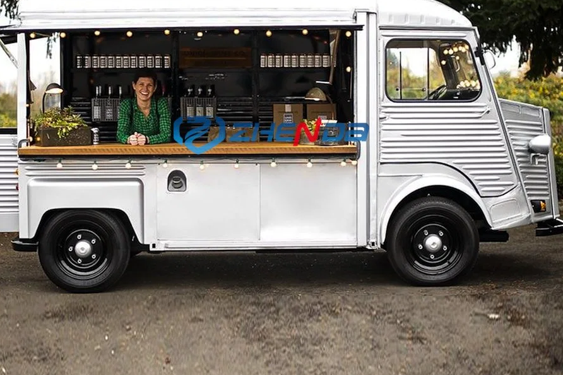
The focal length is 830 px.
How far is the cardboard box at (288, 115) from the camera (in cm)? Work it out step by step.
Opposite edges: (273, 114), (303, 114)
Actual size: about 37.1 cm
Size in pixels = 303 - 273 = 30 px
Depth = focal length * actual size / size in pixels = 830 * 37.1 / 30 = 1026.4 cm
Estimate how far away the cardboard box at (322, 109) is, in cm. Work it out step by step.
Opposite edges: (306, 111), (335, 110)
Actual size: about 35.0 cm
Size in pixels = sqrt((335 - 306)^2 + (111 - 110)^2) = 29 px
Depth = focal length * actual size / size in pixels = 830 * 35.0 / 29 = 1001.7 cm
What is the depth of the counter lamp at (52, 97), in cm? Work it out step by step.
Opposite edges: (52, 82), (46, 112)
Actual size: about 33.8 cm
Size in pixels = sqrt((52 - 46)^2 + (112 - 82)^2) = 31 px
Depth = focal length * actual size / size in pixels = 830 * 33.8 / 31 = 905.0 cm
